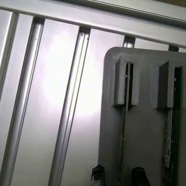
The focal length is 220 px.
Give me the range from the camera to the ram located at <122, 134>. 0.170 m
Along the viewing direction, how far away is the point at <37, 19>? 0.195 m
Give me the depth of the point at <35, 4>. 0.193 m
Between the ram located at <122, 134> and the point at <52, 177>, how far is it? 0.069 m
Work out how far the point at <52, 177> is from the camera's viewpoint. 0.179 m
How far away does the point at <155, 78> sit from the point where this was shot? 0.181 m
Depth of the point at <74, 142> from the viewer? 0.180 m
